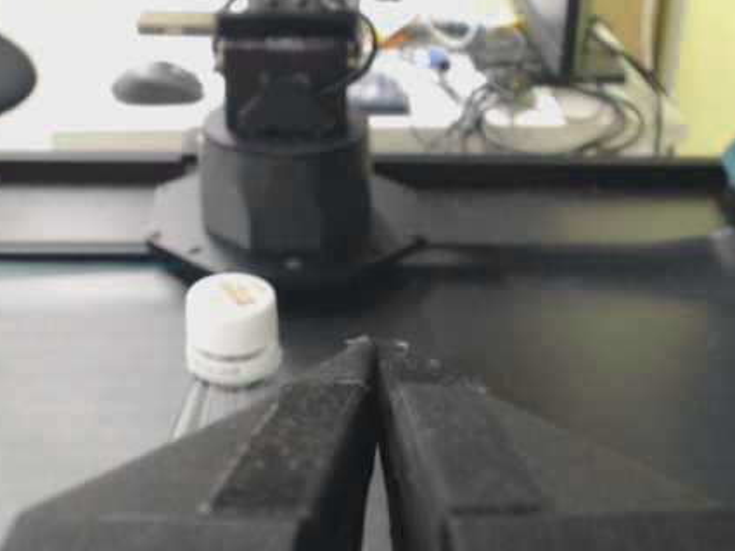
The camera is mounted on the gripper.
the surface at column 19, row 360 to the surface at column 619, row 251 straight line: 440 millimetres
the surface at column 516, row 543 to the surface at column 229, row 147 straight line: 656 millimetres
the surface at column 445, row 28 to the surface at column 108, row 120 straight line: 499 millimetres
